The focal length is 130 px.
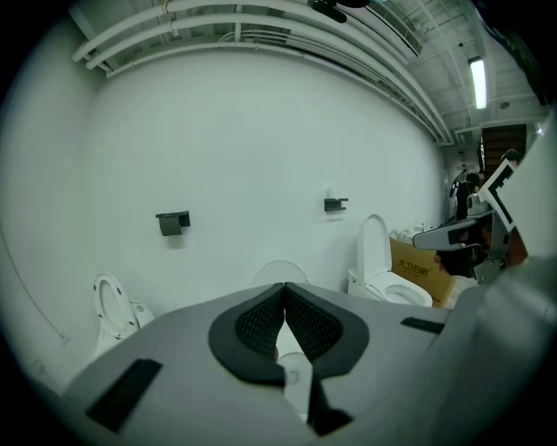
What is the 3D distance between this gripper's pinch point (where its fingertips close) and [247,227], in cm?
76.1

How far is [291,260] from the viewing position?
0.95 metres

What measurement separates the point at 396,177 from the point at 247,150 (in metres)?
1.68

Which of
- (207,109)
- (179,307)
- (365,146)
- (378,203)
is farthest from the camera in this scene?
(378,203)

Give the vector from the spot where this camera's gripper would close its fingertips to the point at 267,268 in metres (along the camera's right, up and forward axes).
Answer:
(-0.067, -0.173, 0.500)

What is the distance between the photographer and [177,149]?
0.65m

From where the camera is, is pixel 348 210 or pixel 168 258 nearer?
pixel 168 258

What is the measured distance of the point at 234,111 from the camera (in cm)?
71.1

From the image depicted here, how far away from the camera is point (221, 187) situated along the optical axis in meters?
0.76

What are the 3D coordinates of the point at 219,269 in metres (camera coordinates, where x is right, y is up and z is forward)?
(-0.405, -0.325, 0.815)

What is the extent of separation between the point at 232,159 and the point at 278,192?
1.186ft

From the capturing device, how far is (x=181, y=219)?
68.1 centimetres

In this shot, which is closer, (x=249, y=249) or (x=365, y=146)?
(x=249, y=249)

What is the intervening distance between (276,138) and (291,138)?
0.386ft

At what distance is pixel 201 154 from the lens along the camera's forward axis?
69.9cm

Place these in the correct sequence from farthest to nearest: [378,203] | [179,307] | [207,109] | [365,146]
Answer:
[378,203]
[365,146]
[179,307]
[207,109]

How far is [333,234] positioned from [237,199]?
78.9cm

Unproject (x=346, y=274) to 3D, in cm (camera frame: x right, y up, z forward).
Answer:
(64.5, -51.6, 114.4)

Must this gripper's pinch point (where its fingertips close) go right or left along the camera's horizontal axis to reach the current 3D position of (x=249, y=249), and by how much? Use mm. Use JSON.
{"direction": "left", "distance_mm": 212}

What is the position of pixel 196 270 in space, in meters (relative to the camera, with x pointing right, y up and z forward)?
(-0.561, -0.329, 0.770)

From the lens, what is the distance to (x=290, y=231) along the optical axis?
92.5 centimetres

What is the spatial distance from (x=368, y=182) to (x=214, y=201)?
131.9 cm

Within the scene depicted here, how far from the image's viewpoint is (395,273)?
1120mm

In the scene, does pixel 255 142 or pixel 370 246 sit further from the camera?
pixel 370 246

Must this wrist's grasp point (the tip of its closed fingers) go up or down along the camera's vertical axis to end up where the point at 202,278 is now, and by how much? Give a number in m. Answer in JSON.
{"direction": "down", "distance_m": 0.336}

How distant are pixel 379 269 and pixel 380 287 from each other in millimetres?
213

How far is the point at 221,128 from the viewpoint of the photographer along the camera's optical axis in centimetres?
70.7
